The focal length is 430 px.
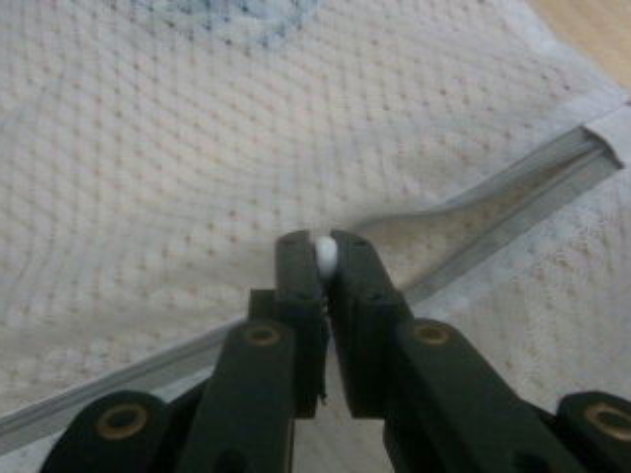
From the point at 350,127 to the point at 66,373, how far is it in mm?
108

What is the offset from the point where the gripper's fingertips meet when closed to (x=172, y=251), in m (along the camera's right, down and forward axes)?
(-0.041, -0.002, 0.011)

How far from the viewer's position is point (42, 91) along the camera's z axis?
5.38 inches

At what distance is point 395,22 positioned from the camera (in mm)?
151

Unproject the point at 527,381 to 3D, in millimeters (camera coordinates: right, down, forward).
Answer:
(56, 39, 118)

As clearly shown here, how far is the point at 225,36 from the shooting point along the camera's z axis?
142 mm

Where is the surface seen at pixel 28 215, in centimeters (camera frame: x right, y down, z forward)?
(-9.0, -0.7, 12.6)

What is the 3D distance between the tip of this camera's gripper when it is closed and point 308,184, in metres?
0.023

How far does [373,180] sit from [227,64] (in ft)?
0.218

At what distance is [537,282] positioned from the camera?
0.130m

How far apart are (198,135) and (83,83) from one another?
4.3 cm

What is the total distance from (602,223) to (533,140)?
0.031m

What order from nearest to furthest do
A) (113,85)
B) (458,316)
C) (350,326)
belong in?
1. (350,326)
2. (458,316)
3. (113,85)

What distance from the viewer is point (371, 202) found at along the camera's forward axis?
115mm

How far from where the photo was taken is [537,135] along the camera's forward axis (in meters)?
0.139

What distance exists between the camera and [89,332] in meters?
0.111

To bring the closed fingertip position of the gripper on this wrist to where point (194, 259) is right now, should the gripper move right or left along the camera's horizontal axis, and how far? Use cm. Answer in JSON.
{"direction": "left", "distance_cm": 3.5}

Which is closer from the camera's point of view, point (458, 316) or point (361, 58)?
point (458, 316)

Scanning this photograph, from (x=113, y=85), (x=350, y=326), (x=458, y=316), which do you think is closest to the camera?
(x=350, y=326)

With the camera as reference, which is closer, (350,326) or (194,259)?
(350,326)

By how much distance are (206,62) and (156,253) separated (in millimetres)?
67

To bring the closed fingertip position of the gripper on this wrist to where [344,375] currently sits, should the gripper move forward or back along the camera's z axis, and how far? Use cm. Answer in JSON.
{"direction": "back", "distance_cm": 3.3}

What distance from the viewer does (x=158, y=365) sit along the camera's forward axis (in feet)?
0.324

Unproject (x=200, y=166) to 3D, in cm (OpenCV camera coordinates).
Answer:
(-3.7, -2.3, 13.6)

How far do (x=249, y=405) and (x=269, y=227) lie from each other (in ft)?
0.211

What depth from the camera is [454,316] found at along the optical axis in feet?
0.364
